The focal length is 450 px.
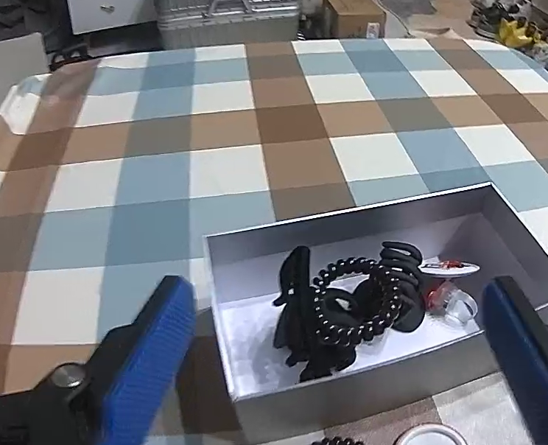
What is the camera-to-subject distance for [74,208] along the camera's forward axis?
0.349m

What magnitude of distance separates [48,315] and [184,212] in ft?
0.428

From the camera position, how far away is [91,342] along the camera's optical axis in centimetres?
26.4

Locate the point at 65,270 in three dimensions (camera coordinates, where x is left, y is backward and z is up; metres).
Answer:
(0.151, -0.304, -0.038)

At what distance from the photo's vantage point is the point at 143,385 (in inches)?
3.39

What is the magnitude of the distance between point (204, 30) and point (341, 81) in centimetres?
102.0

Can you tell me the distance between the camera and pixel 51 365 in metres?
0.251

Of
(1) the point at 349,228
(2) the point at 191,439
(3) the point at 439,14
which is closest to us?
(2) the point at 191,439

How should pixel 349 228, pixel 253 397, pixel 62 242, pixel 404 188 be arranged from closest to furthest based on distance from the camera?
pixel 253 397 → pixel 349 228 → pixel 62 242 → pixel 404 188

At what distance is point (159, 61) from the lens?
1.763 feet

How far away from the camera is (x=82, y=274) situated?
30.2cm

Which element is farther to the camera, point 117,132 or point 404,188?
point 117,132

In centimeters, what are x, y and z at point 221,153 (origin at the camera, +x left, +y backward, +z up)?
(4.7, -39.7, 6.0)

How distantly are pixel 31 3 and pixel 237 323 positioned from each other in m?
1.837

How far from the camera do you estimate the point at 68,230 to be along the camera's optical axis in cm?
33.2

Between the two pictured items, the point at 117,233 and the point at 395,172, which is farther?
the point at 395,172

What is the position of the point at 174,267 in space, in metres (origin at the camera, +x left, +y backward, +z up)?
(0.068, -0.307, -0.032)

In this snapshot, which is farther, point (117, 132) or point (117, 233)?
point (117, 132)

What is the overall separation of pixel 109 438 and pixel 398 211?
0.220 meters

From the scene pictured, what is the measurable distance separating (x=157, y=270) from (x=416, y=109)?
0.307 m

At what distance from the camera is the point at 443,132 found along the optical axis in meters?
0.414

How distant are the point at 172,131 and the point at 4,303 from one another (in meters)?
0.226

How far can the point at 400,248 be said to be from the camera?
25.3 centimetres
